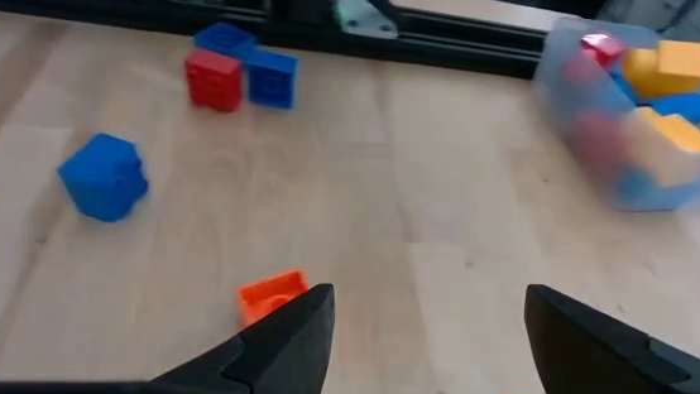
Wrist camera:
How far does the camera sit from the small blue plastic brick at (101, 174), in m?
Looks like 0.197 m.
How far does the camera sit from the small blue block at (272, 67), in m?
Looks like 0.283 m.
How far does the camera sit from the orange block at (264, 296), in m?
Looks like 0.190 m.
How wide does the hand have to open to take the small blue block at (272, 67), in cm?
My estimate is 3.2 cm.
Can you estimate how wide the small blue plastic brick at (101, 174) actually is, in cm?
Just about 3.9 cm.
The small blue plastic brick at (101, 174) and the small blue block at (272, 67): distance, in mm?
I'd say 134 mm.
